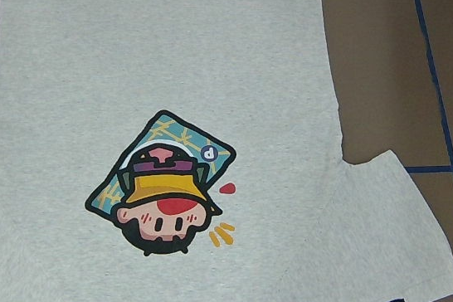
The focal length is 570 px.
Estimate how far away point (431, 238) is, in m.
0.809
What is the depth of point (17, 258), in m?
0.776
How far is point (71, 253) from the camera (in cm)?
77.8
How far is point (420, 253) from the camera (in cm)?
80.0
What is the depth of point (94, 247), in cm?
78.2
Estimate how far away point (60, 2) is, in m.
0.946
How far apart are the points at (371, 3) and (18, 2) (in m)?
0.586
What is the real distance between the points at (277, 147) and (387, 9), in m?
0.322
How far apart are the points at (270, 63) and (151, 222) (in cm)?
31.1
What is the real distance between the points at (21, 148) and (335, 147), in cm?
46.1
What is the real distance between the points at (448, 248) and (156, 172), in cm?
42.7
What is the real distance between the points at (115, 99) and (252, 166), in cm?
23.3
